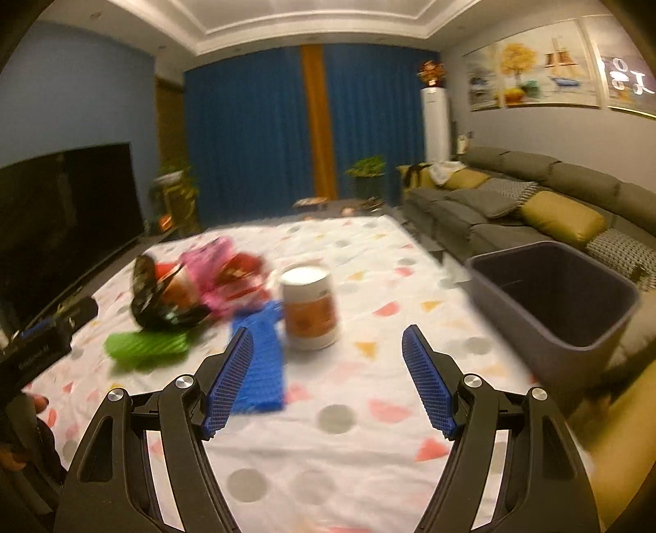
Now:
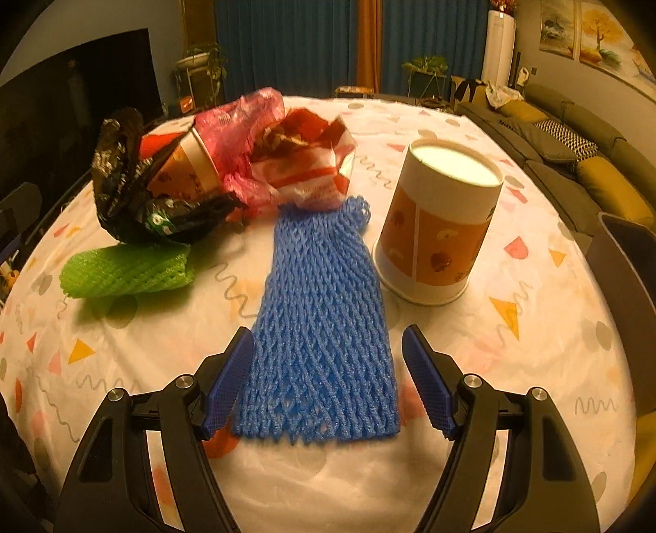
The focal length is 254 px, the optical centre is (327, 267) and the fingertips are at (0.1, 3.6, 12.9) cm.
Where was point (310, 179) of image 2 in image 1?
[248, 294]
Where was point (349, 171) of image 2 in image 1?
[271, 286]
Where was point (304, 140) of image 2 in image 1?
[244, 271]
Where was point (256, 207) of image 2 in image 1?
[221, 311]
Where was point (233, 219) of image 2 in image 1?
[209, 318]
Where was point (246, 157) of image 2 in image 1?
[213, 282]
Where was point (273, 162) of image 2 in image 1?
[227, 286]
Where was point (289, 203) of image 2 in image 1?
[239, 308]
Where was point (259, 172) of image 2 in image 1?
[220, 292]
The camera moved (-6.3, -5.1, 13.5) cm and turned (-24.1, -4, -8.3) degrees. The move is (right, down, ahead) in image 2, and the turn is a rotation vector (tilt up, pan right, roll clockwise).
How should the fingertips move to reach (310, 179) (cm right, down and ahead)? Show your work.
Same point in image 1: (248, 294)
Lens distortion: too large to triangulate
Estimated depth ~ 17.3 cm
Right of the camera ~ -1.2 cm
Down from the camera ~ -6.3 cm
From the fingertips = (right, down, depth) - fingertips = (-1.2, -6.3, 17.3) - (0.1, 3.6, 12.9) = (-1.3, -9.9, 4.4) cm
Between the fingers? no
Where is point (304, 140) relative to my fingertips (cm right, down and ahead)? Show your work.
Same point in image 1: (244, 271)
Lens distortion: too large to triangulate
Estimated depth ~ 16.6 cm
Right of the camera ~ -1.6 cm
Down from the camera ~ -9.2 cm
From the fingertips = (right, down, depth) - fingertips = (-1.6, -9.2, 16.6) - (0.1, 3.6, 12.9) = (-1.7, -12.8, 3.7) cm
Between the fingers? no
